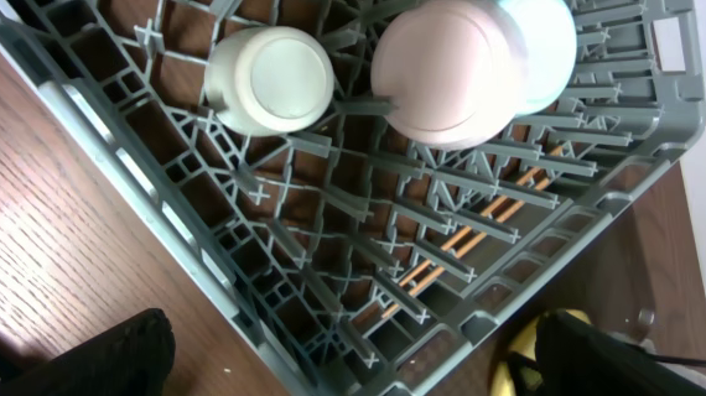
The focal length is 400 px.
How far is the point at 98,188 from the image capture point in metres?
0.294

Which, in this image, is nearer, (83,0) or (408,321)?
(83,0)

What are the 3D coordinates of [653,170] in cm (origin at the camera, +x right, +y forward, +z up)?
(31.3, 41.7, 2.9)

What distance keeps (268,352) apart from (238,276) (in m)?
0.098

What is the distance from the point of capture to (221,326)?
35.3cm

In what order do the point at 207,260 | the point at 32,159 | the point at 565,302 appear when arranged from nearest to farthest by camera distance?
the point at 207,260, the point at 32,159, the point at 565,302

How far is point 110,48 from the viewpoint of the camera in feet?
0.894

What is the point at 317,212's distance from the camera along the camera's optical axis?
361mm

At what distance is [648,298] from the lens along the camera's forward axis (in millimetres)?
633

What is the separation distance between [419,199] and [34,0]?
1.108ft

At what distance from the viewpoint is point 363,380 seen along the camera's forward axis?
33.5 cm

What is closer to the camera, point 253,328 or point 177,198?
point 253,328

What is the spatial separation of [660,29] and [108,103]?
51.8 cm

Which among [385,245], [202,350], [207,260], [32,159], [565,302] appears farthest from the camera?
[565,302]

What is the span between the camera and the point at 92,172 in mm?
290

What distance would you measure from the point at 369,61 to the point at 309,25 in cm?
5.9

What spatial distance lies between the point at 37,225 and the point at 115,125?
0.104 metres

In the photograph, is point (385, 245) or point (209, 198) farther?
point (385, 245)

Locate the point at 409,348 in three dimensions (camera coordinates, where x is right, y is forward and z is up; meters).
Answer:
(0.052, 0.372, -0.138)

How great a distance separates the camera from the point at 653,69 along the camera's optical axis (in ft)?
1.432

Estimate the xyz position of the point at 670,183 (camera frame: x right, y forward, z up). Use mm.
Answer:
(477, 600, 21)

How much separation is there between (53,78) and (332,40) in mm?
168

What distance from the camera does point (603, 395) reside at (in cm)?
6.9
